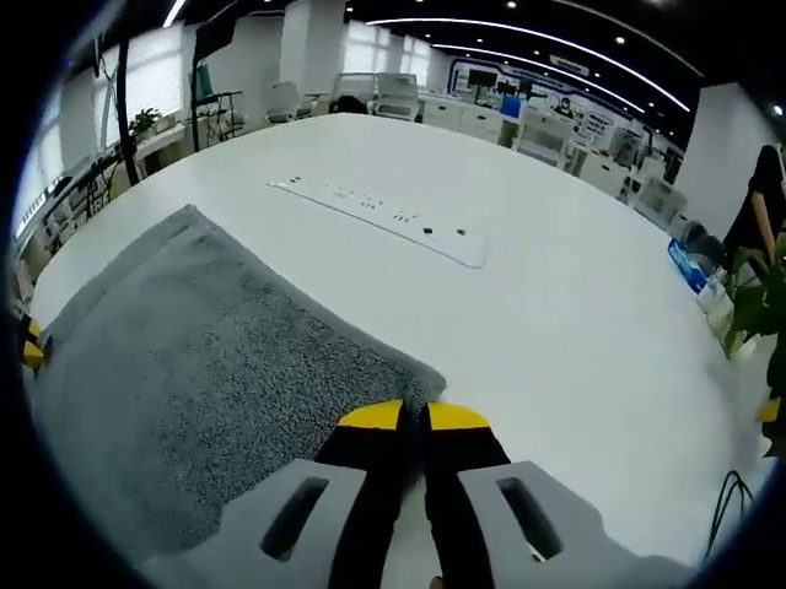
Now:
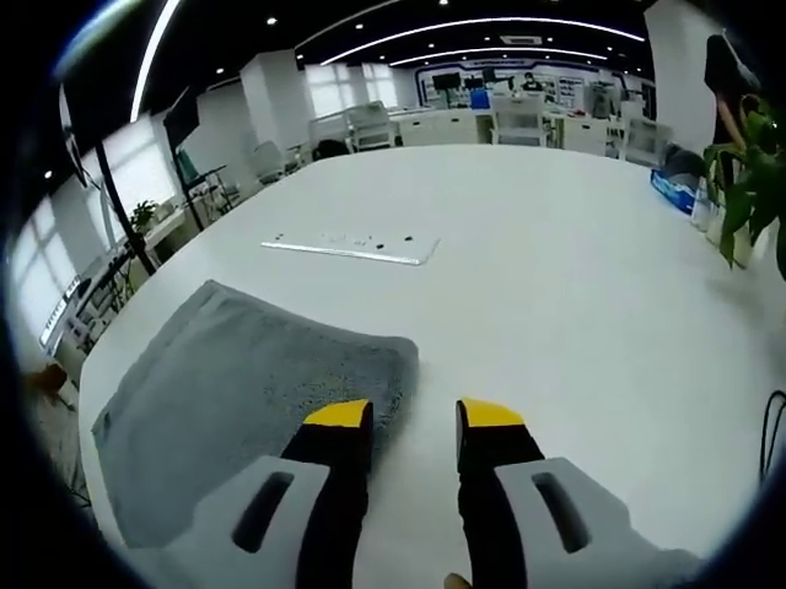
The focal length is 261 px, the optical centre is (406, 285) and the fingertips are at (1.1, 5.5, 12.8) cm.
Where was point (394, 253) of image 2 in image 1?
[440, 242]
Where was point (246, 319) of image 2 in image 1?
[224, 271]
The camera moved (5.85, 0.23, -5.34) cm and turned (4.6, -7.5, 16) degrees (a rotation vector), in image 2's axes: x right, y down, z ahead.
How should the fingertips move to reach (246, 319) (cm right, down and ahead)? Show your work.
In image 1: (224, 271)
Lens distortion: too large to triangulate
Depth by eye: about 23.4 cm
Right of the camera: about -16.8 cm
Down from the camera: about 3.6 cm
Offset = (right, down, depth) - fingertips = (-16.8, 3.6, 23.4) - (1.1, 5.5, 12.8) = (-17.9, -1.9, 10.6) cm
Between the fingers? no
